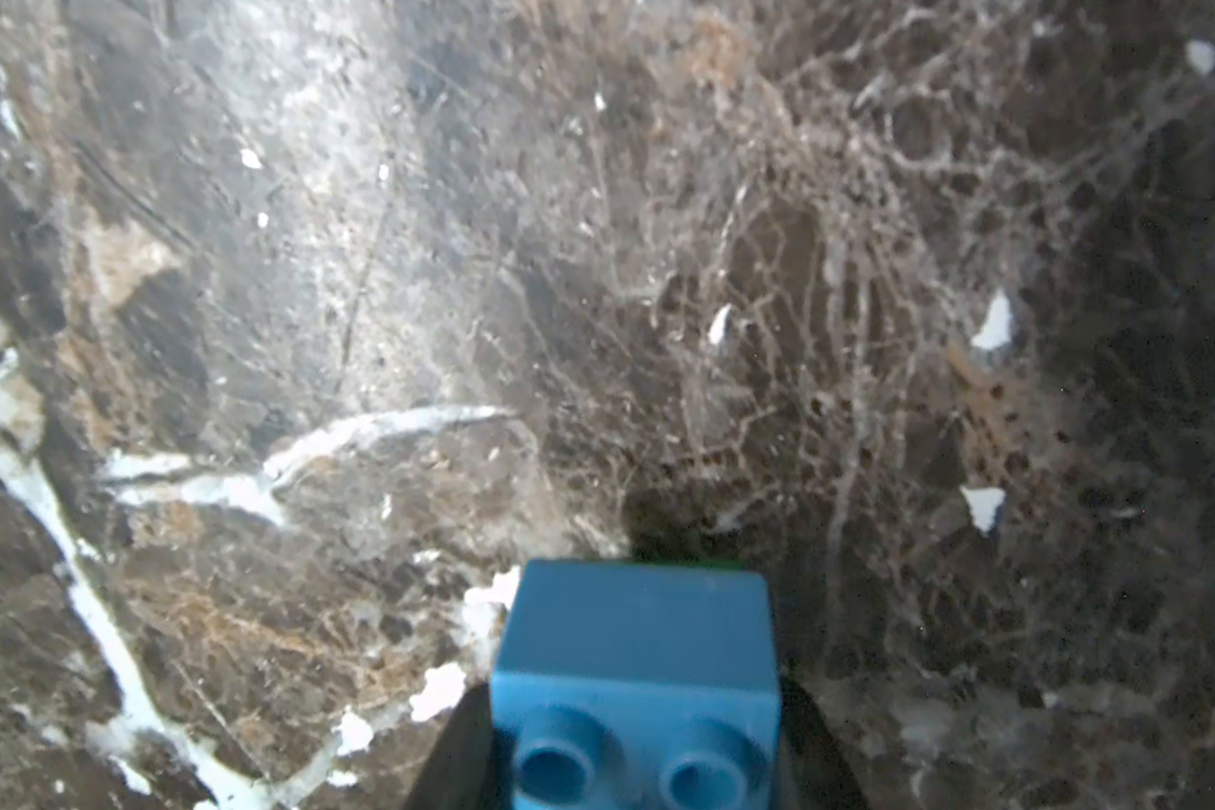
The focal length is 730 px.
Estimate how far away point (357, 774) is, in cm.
14.1
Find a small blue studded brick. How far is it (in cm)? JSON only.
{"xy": [634, 689], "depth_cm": 7.9}
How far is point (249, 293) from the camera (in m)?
0.114
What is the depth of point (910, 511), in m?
0.117
